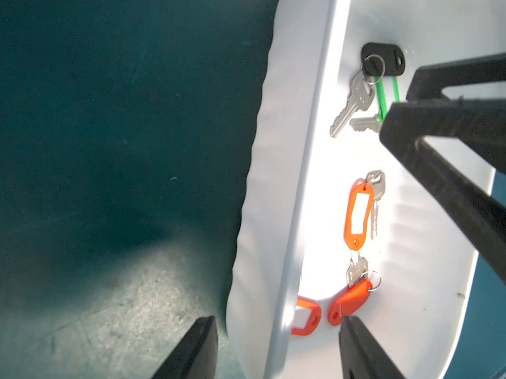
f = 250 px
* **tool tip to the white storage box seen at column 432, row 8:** 17.2 centimeters
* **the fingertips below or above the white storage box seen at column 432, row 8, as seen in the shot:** below
